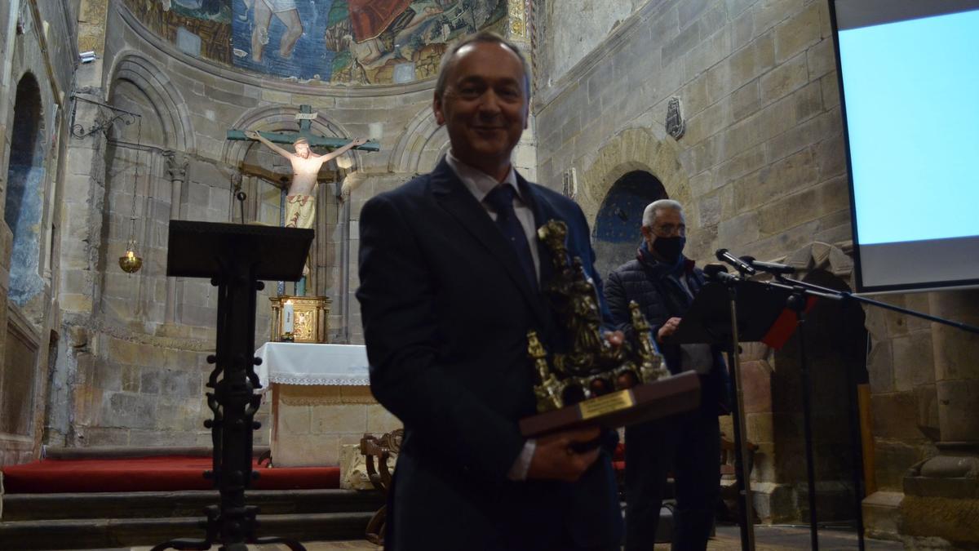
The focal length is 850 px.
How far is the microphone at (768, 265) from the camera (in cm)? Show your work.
Edges: (739, 259), (796, 271)
Real size parallel to the image plane ≈ 23.9 cm
Apparent size = sqrt((796 - 739)^2 + (271 - 259)^2) = 58 px
Distance = focal length * real size / apparent size = 850 * 23.9 / 58 = 350.3 cm
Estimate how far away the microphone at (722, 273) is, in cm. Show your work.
Edges: (704, 272), (737, 278)
Real size parallel to the image plane ≈ 12.6 cm
Apparent size = sqrt((737 - 704)^2 + (278 - 272)^2) = 34 px
Distance = focal length * real size / apparent size = 850 * 12.6 / 34 = 315.0 cm
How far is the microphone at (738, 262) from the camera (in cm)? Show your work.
Edges: (715, 256), (755, 269)
Real size parallel to the image plane ≈ 16.9 cm
Apparent size = sqrt((755 - 715)^2 + (269 - 256)^2) = 42 px
Distance = focal length * real size / apparent size = 850 * 16.9 / 42 = 342.0 cm
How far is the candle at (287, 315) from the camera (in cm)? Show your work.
Edges: (288, 298), (287, 337)
Real size parallel to the image plane ≈ 34.8 cm
Apparent size = sqrt((288 - 287)^2 + (337 - 298)^2) = 39 px
Distance = focal length * real size / apparent size = 850 * 34.8 / 39 = 758.5 cm
